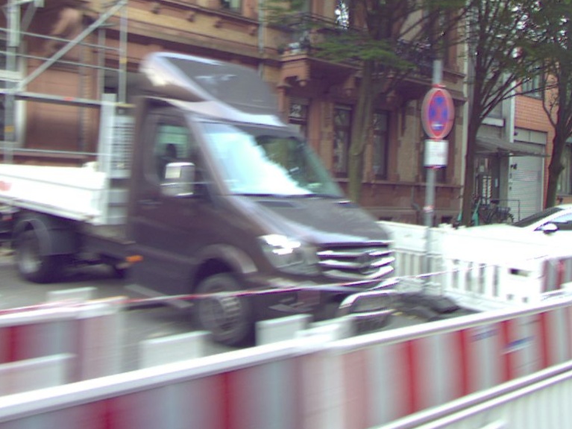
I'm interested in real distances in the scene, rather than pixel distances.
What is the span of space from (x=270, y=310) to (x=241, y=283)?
0.40 meters

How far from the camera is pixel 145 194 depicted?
25.8 ft

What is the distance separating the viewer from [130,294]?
29.6ft

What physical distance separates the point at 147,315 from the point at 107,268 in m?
3.44

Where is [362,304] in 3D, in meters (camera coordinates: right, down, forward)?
(0.67, 0.79, 7.06)

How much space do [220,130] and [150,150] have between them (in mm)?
881

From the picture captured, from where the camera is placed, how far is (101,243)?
9.29m

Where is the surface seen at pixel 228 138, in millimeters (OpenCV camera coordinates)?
(-592, -740, 7533)

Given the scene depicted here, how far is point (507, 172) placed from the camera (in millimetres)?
30574

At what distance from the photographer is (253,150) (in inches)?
360

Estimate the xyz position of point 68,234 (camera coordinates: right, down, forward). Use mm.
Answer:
(-2853, 263, 9451)

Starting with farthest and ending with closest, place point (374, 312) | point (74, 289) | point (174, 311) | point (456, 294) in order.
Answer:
1. point (456, 294)
2. point (74, 289)
3. point (174, 311)
4. point (374, 312)

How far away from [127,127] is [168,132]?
878 mm

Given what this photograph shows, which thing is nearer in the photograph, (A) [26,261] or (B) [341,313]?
(B) [341,313]

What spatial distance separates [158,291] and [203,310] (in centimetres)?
75

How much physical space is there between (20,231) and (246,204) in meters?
4.32

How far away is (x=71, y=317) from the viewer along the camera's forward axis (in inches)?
304

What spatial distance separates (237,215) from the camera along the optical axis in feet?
23.3

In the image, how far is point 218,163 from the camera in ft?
23.9

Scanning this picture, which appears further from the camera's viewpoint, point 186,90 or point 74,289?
point 74,289

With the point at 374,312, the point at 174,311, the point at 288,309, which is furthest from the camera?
the point at 174,311

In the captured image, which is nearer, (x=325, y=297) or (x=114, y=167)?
(x=325, y=297)

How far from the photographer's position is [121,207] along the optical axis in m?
8.53
